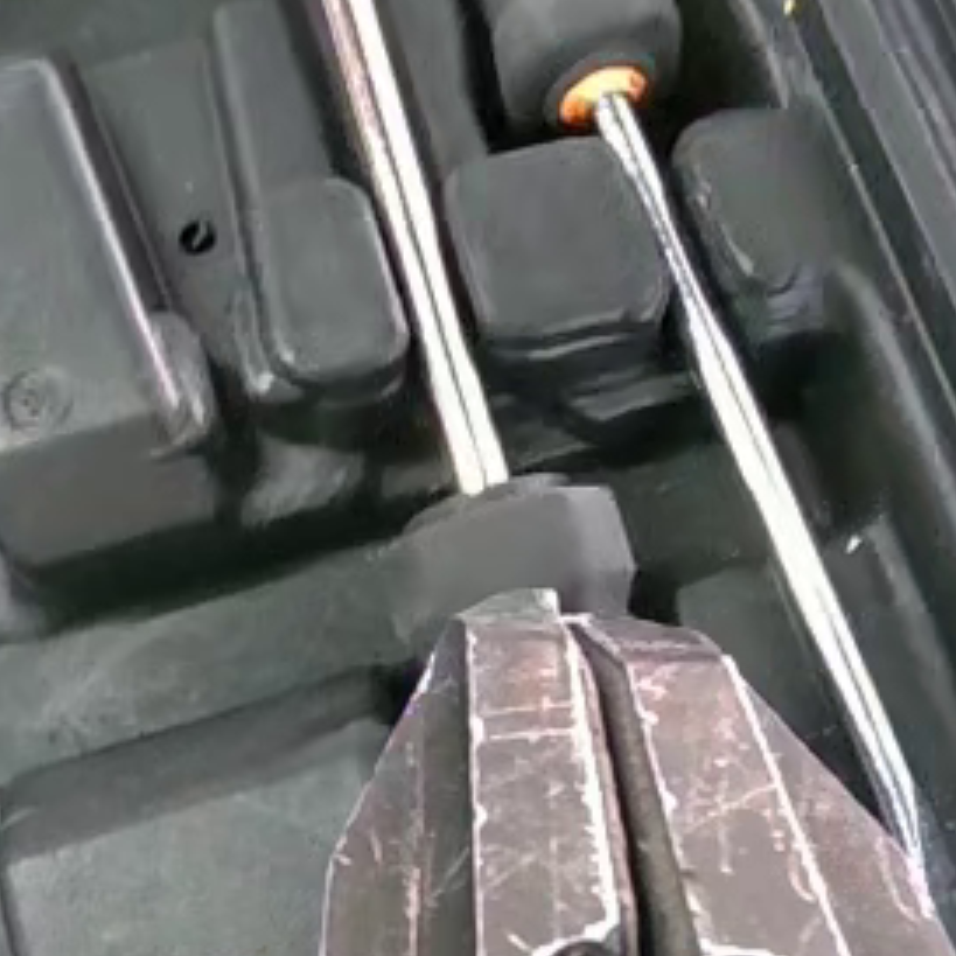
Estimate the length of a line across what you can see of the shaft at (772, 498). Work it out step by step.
True span ≈ 7.7 cm
Endpoints: (606, 98), (923, 861)
Span in pixels = sqrt((923 - 606)^2 + (861 - 98)^2) = 826 px
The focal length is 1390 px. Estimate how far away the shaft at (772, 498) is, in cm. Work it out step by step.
Distance from the camera = focal length * true span / span in pixels = 1390 * 7.7 / 826 = 13.0 cm
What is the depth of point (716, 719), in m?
0.079
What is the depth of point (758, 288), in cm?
12.6
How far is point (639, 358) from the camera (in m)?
0.131
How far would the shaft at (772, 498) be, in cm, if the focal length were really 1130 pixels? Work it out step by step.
Distance from the camera = focal length * true span / span in pixels = 1130 * 7.7 / 826 = 10.5 cm
